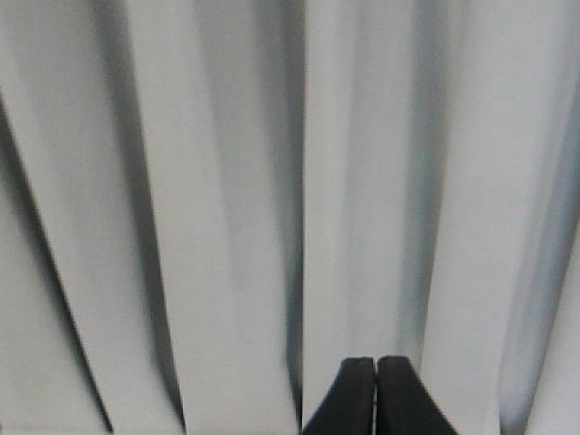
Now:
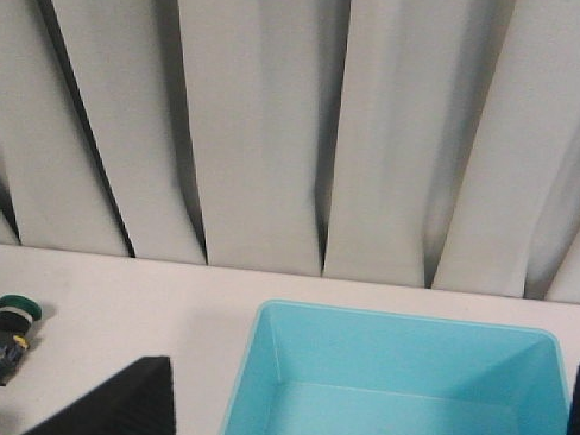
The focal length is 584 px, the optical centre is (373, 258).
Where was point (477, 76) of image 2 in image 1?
[424, 243]
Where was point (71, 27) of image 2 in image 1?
[59, 232]
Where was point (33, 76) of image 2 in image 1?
[22, 274]
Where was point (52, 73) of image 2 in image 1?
[40, 269]
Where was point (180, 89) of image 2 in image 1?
[157, 274]
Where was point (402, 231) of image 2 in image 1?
hidden
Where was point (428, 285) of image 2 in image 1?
out of view
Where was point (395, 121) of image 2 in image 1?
[355, 287]
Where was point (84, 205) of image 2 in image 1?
[65, 387]
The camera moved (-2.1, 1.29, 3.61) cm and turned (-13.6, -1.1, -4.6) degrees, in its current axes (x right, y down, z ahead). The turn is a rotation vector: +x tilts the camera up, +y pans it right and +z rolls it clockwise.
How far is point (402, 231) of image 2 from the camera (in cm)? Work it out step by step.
Same point in image 1: hidden, so can't triangulate
Depth by eye ≈ 58.1 cm
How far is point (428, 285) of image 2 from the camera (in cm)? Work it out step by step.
Same point in image 1: out of view, so can't triangulate
Depth by eye ≈ 65.5 cm
